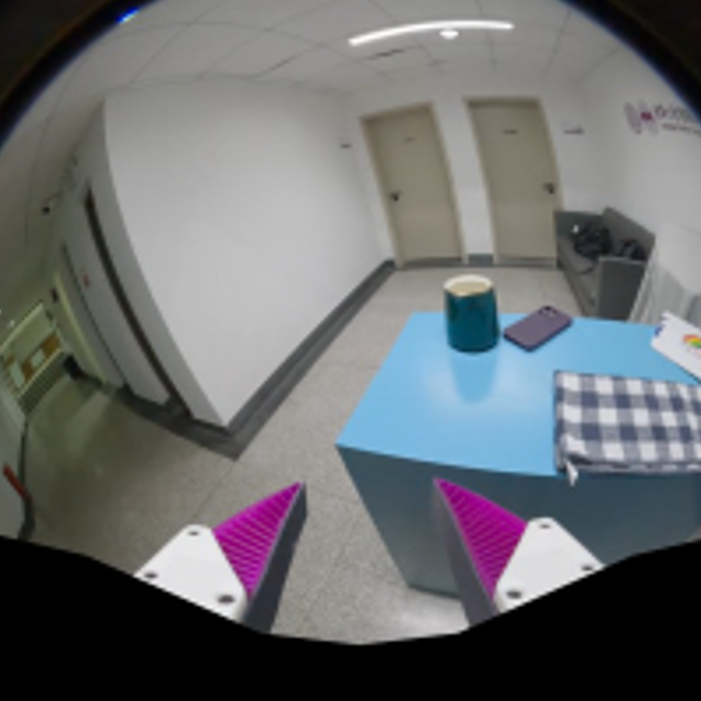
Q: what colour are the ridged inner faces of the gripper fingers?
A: magenta
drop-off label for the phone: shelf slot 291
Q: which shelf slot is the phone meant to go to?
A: The phone should go to shelf slot 291.
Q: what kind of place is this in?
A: an indoor hallway or lobby
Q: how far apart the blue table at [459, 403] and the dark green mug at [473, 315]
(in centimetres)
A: 16 centimeters
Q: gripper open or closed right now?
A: open
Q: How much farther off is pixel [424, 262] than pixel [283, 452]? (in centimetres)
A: 219 centimeters
